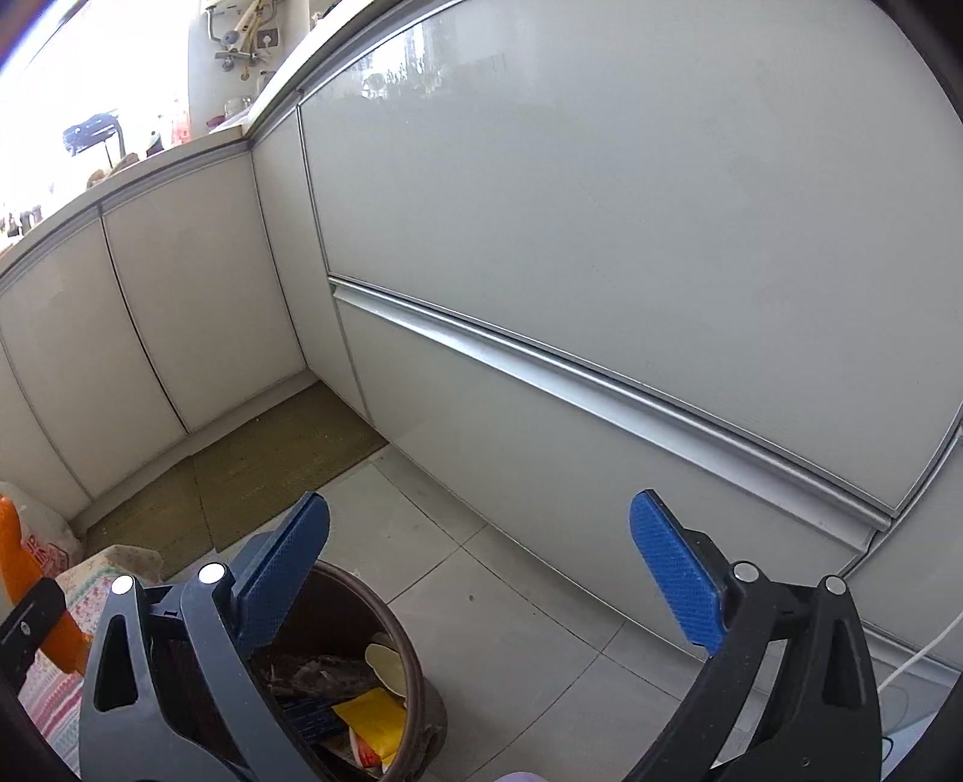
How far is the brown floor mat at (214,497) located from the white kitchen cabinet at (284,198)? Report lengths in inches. The vector from the brown floor mat at (214,497) to the white kitchen cabinet at (284,198) has a length of 27.6in.
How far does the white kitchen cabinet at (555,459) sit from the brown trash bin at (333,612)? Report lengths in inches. The straight-line distance between the brown trash bin at (333,612) and the white kitchen cabinet at (555,459) is 11.5in.
